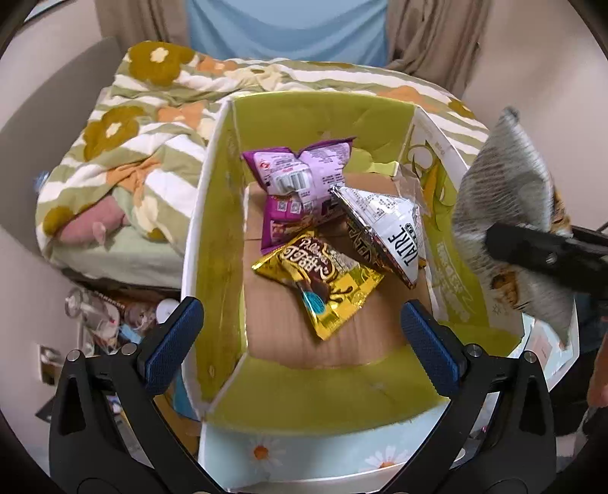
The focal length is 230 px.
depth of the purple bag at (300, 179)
22.0 centimetres.
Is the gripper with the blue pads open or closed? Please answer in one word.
Open
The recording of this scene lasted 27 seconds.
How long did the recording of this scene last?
27 seconds
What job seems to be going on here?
Snack packets seem to be being moved into or out of an open cardboard box.
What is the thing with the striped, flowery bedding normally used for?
It is a bed, normally used for sleeping and resting.
